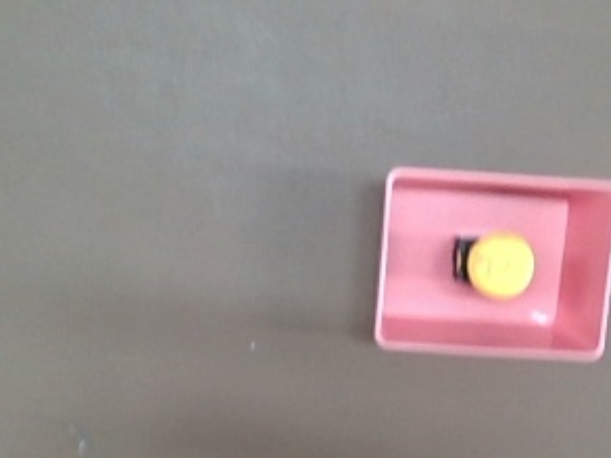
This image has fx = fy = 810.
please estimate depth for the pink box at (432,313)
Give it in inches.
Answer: 22.3 in from the camera.
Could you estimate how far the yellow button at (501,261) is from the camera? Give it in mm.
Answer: Estimated at 488 mm.
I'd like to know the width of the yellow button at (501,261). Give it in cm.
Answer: About 4.1 cm.
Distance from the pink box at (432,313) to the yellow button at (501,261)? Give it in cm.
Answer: Roughly 8.9 cm in a straight line.
